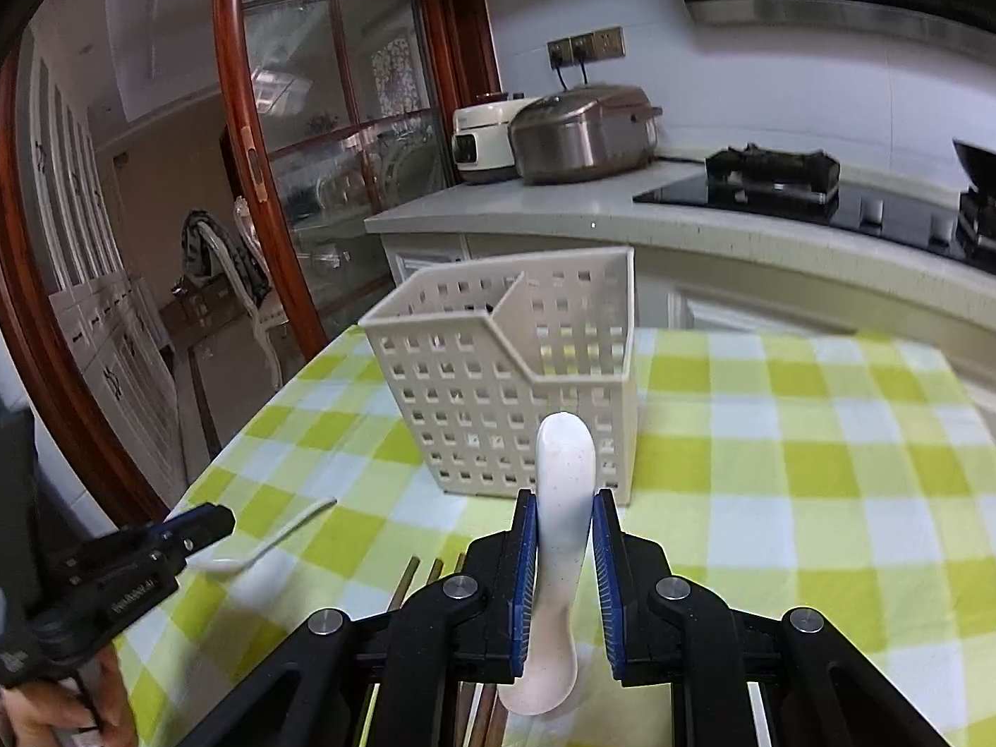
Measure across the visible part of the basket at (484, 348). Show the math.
Real size: about 15.9 cm
Edges: (495, 256), (501, 495)
Apparent size = sqrt((501 - 495)^2 + (495 - 256)^2) = 239 px
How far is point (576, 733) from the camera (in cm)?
16.7
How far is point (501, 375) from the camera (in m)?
0.229
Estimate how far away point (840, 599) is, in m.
0.194
